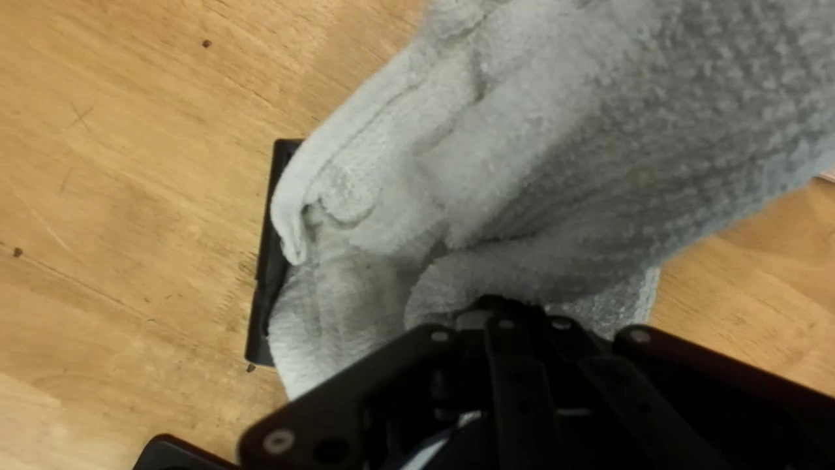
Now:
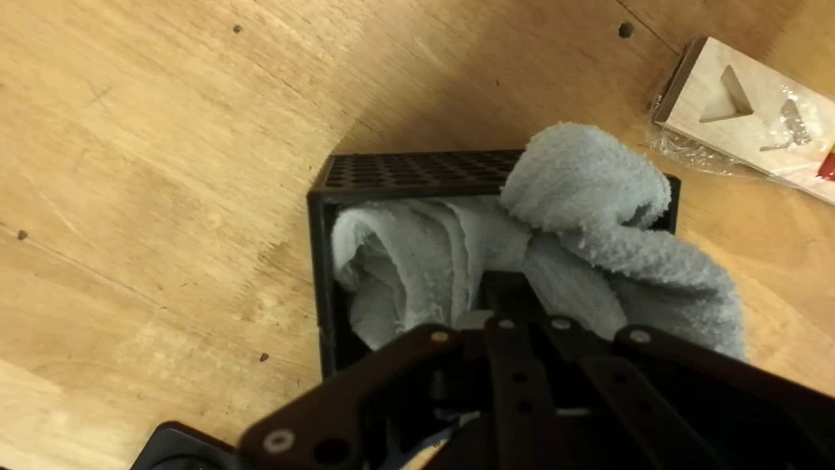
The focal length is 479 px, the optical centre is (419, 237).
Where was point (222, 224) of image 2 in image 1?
[202, 235]
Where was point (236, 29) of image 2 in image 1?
[205, 43]
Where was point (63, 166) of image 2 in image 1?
[52, 184]
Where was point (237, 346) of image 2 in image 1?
[224, 357]
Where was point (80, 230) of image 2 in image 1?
[70, 246]
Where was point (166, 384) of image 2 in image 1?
[156, 396]
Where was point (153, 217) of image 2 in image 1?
[137, 231]
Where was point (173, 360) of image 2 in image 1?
[163, 372]
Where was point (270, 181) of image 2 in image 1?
[246, 190]
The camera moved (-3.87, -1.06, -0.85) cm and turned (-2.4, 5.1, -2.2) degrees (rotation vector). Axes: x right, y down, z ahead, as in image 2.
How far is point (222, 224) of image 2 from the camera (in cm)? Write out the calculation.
Match in image 1: (202, 235)
Lens distortion: small
Without the rotation = (202, 235) rotated by (2.4, -5.1, 2.2) degrees = (149, 205)
Parallax in x = 149 - 222 = -73 px
Pixels from centre = 149 - 419 = -270 px
Depth = (focal length * move right - pixels from centre * move ahead) / parallax = (479 * (-3.87) - (-270) * (-0.85)) / (-73) = (-1853.73 - 229.5) / (-73) = -2083.23 / (-73) = 28.5 cm
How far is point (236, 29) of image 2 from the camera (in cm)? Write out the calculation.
Match in image 1: (205, 43)
Lens distortion: small
Without the rotation = (205, 43) rotated by (2.4, -5.1, 2.2) degrees = (156, 0)
Parallax in x = 156 - 236 = -80 px
Pixels from centre = 156 - 419 = -263 px
Depth = (focal length * move right - pixels from centre * move ahead) / parallax = (479 * (-3.87) - (-263) * (-0.85)) / (-80) = (-1853.73 - 223.55) / (-80) = -2077.28 / (-80) = 26.0 cm
